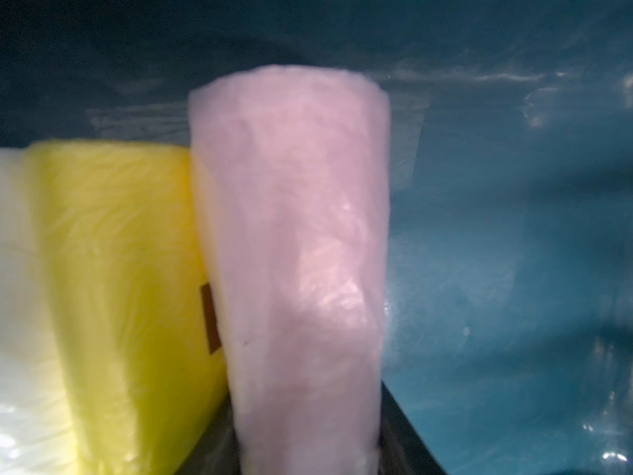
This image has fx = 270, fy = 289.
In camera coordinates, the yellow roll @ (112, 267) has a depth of 5.5 cm.
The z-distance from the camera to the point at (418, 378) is 12.2 cm.
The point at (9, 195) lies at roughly 5.8 cm from the camera.
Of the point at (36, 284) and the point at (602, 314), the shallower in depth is the point at (36, 284).
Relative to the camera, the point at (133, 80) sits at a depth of 8.2 cm.
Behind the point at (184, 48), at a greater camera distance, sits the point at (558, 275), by 4.2 cm.
